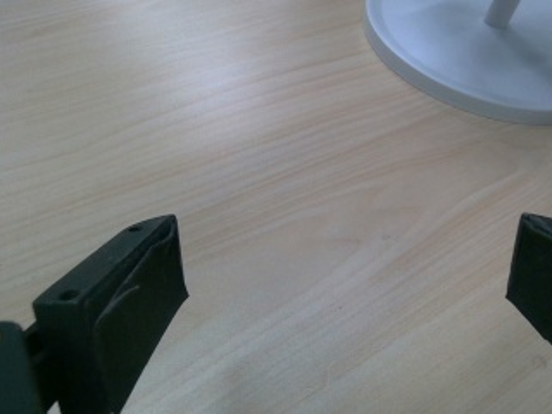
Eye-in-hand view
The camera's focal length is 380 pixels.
closest to cam between the spot at pixel 107,187 and the spot at pixel 26,85?
The spot at pixel 107,187.
Straight-line distance, the spot at pixel 26,85 to the spot at pixel 71,54?
About 3.8 cm.
Which is closer: the spot at pixel 28,192, the spot at pixel 230,294?
The spot at pixel 230,294.
